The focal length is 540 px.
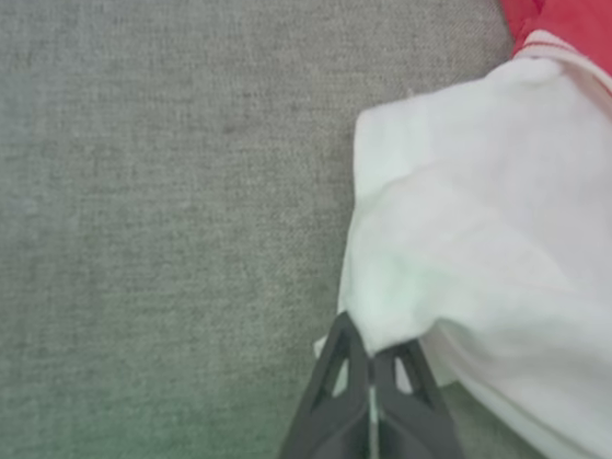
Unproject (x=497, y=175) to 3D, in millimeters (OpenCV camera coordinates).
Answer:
(43, -12, 116)

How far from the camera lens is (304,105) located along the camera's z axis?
13.3cm

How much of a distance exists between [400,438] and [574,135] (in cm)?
9.1

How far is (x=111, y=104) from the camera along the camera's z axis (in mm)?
130

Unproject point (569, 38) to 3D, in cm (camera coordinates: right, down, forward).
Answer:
(7.1, -5.2, 13.7)

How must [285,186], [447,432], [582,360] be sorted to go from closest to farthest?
[447,432] < [582,360] < [285,186]

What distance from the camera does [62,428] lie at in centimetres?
10.7

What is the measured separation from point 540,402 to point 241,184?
7.9cm

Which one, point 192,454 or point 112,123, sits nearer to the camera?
point 192,454

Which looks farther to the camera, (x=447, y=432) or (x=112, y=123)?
(x=112, y=123)

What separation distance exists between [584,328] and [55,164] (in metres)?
0.116

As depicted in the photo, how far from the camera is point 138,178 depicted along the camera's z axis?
4.88 inches

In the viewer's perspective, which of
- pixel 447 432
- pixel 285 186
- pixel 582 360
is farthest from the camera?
pixel 285 186

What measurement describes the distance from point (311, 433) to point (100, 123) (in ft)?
0.298

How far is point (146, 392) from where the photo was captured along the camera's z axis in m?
0.110

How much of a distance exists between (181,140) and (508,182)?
2.94 inches

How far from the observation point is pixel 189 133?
0.421 feet

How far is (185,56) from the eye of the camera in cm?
13.6

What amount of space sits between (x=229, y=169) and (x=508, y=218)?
0.207 feet

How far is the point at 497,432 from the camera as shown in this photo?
0.110 m

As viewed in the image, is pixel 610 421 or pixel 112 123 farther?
pixel 112 123

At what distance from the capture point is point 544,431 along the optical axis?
103 mm

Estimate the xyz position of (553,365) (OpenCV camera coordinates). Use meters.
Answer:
(0.049, 0.027, 0.101)
